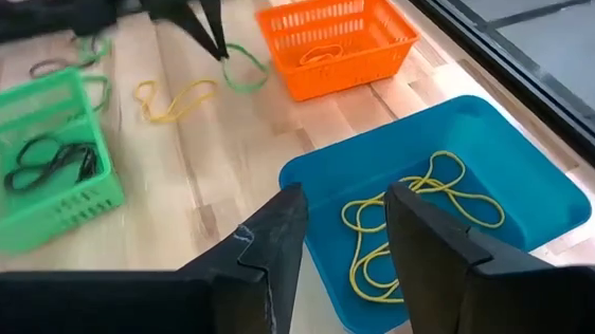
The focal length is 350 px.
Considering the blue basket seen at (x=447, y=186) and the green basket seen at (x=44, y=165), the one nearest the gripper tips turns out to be the blue basket.
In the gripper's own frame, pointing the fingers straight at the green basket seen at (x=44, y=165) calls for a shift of 0.275 m to the left and 0.083 m down.
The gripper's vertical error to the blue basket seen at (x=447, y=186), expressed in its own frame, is 0.088 m down.
